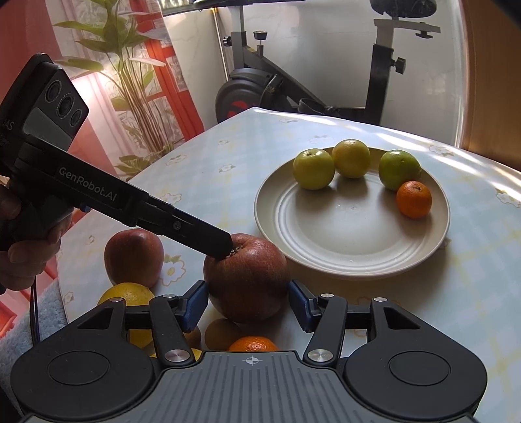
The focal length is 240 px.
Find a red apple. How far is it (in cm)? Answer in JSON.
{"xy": [248, 282], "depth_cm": 12.8}
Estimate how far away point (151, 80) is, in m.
0.674
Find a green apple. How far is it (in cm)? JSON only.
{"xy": [313, 165], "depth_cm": 25.0}
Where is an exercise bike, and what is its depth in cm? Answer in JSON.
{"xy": [256, 81], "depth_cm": 86.9}
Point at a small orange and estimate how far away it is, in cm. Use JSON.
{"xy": [413, 196], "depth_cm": 18.9}
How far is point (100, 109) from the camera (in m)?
0.592
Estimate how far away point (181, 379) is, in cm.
4.7
